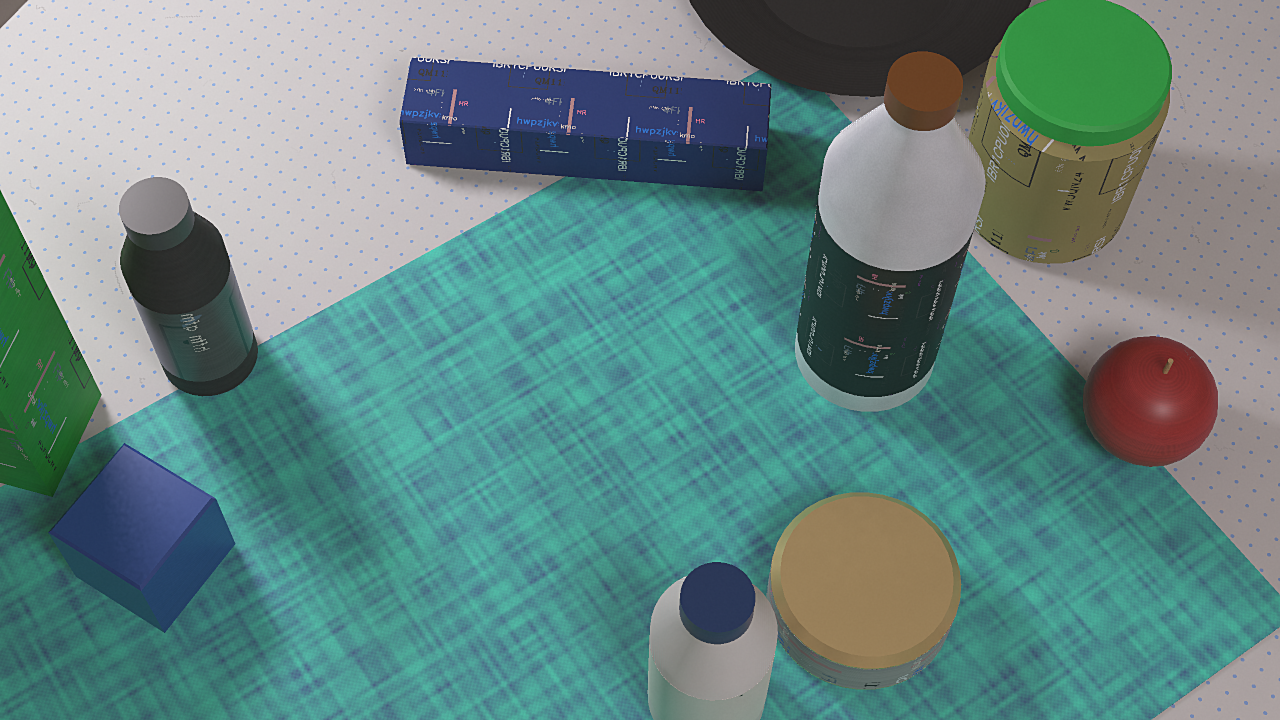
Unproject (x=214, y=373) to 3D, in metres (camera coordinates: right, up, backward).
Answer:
(-0.203, -0.006, -0.912)

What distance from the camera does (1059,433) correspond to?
92.4 cm

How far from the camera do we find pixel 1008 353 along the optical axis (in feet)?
3.101

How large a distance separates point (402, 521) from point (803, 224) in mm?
258

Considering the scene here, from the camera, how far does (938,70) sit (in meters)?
0.761

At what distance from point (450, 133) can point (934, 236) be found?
286mm

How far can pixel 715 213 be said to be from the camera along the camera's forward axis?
3.230ft

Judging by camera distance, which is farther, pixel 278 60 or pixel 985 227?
pixel 278 60

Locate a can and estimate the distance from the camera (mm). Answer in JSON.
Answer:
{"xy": [863, 590], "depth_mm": 845}

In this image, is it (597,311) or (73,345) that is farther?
(597,311)

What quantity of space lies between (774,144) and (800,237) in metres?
0.059

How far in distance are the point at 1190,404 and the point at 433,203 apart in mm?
390

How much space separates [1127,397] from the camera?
87.5 cm

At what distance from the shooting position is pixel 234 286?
2.899 feet

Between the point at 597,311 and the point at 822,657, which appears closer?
the point at 822,657

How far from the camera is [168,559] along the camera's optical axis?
83.3 centimetres

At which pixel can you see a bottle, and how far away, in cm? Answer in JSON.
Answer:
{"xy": [889, 241], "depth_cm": 79.8}

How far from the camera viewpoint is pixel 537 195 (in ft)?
3.245

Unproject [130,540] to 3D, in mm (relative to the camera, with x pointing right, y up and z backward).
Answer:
(-223, -79, -834)
